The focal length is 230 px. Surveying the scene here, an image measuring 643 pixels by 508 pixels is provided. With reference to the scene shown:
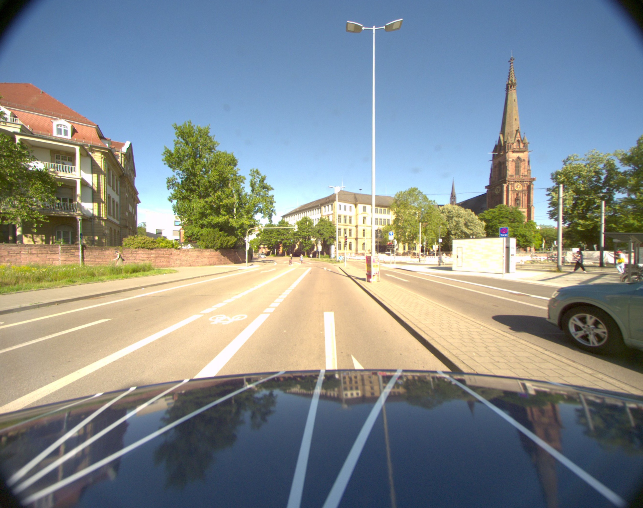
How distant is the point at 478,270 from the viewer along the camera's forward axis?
721 inches

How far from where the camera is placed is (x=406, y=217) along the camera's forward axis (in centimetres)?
6244

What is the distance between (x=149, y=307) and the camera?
25.6 feet

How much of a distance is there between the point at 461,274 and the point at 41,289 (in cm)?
2378

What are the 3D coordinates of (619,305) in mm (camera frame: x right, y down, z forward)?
(4141, 710, 3100)

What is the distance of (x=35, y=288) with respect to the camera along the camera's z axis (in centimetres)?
1038

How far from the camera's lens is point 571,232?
41.2m

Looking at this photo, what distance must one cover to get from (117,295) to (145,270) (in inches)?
345

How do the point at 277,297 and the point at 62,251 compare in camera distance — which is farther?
the point at 62,251

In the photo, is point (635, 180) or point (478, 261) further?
point (635, 180)

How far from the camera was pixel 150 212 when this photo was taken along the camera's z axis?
7456 cm

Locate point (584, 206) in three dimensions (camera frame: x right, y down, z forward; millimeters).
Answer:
(46183, -8363, 39410)

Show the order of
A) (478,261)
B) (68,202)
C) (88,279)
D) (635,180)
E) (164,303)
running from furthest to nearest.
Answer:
(635,180) > (68,202) > (478,261) > (88,279) > (164,303)

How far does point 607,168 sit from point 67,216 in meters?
82.1

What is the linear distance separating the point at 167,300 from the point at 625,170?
7047 centimetres

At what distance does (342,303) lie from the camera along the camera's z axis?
757 cm

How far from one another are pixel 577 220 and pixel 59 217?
251 feet

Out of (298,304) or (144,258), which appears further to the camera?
(144,258)

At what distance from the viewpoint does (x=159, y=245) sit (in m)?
25.1

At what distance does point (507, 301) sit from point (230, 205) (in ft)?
105

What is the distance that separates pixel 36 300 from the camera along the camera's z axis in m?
8.60

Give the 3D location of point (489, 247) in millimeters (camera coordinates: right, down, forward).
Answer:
(13216, -550, 17731)

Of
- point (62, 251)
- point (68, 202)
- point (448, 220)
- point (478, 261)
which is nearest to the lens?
point (478, 261)
